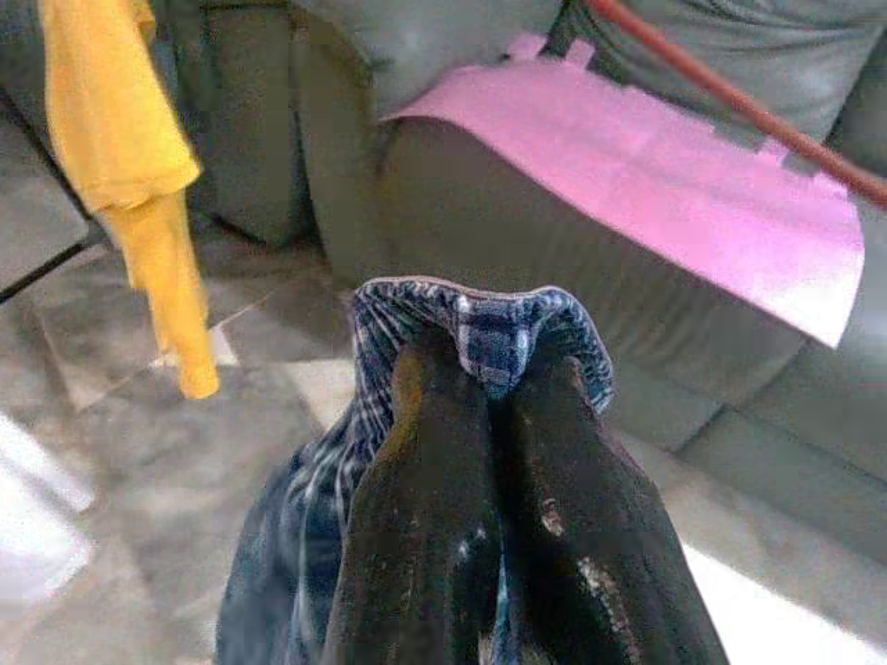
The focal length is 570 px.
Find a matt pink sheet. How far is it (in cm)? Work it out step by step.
Location: (665, 165)
Edge pixels: (463, 68), (860, 278)
Apparent size = √((860 - 463)² + (278 - 68)²) = 449 px
Physical size ≈ 51.4 cm
Depth = focal length · physical size / apparent size = 570 · 51.4 / 449 = 65.3 cm
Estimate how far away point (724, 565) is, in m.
0.792
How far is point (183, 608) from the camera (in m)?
0.688
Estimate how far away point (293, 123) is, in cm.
83.5
